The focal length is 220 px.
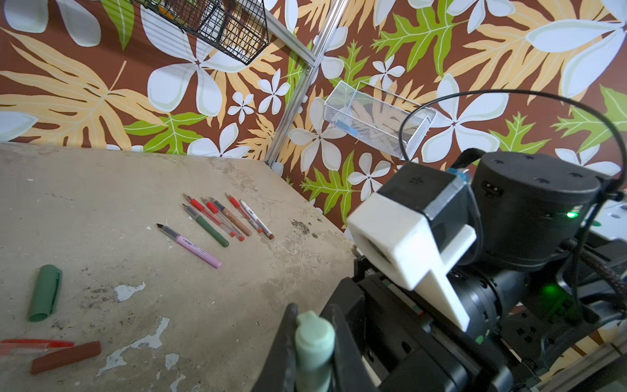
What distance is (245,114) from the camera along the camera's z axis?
0.715 metres

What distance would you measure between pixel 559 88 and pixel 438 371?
685 millimetres

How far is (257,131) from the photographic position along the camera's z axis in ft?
2.632

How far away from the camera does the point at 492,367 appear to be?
105mm

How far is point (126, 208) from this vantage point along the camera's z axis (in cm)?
36.0

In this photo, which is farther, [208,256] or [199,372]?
[208,256]

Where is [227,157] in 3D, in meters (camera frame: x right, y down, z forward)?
(-0.295, -0.119, 0.763)

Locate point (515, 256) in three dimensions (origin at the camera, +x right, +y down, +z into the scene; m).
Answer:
(0.128, 0.037, 0.139)

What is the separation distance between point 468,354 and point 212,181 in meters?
0.566

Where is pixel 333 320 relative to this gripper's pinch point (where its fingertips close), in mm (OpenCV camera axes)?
(7, -9, -18)

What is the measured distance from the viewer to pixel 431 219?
82mm

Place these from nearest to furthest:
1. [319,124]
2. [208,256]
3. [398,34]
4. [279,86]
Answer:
[208,256]
[398,34]
[279,86]
[319,124]

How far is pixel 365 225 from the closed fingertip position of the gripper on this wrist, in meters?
0.044

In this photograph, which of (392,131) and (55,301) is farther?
(392,131)

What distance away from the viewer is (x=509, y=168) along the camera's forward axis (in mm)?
142

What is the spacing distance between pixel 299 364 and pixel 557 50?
2.513ft

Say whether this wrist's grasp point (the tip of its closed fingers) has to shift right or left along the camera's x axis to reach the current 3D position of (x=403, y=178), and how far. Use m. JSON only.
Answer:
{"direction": "right", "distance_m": 0.043}

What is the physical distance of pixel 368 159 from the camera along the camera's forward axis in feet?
2.370

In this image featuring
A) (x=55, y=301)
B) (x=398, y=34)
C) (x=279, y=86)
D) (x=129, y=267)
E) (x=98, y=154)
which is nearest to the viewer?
(x=55, y=301)

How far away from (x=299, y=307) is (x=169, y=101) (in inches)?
20.65

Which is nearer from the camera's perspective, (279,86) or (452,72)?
(452,72)

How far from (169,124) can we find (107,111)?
121 millimetres

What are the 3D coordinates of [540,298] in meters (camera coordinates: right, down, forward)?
(0.180, 0.077, 0.172)

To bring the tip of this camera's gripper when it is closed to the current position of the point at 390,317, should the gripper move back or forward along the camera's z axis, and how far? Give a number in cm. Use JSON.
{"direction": "forward", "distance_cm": 3.7}

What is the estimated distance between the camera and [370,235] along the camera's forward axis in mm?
95

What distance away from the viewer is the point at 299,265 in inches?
18.46

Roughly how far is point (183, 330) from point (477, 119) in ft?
2.403
